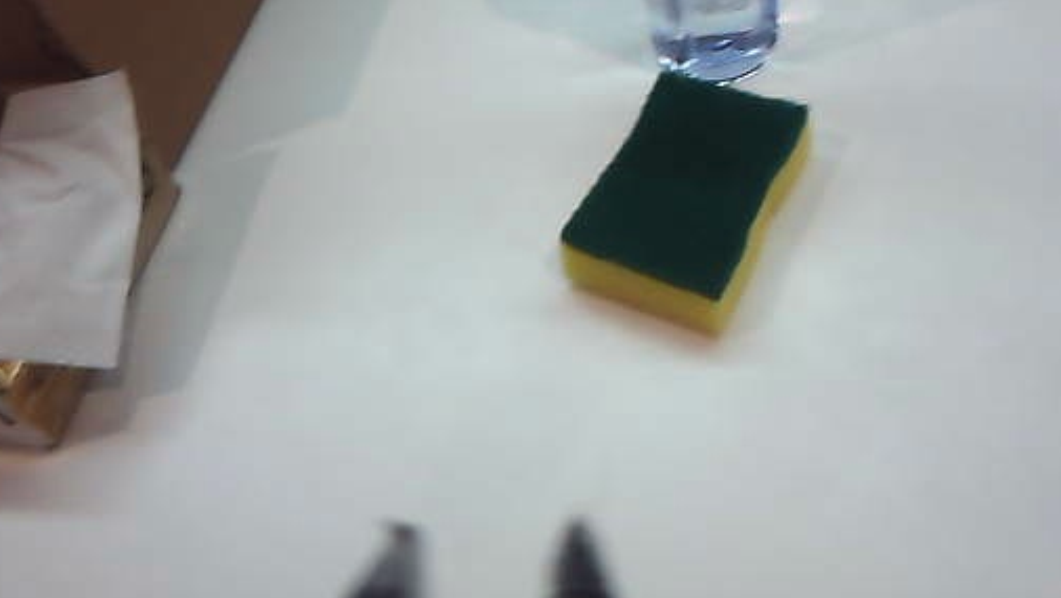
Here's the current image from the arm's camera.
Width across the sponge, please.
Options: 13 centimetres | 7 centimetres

7 centimetres

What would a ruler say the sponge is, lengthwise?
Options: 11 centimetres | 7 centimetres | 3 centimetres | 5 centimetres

11 centimetres

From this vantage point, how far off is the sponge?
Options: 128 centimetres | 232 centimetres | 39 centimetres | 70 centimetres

39 centimetres

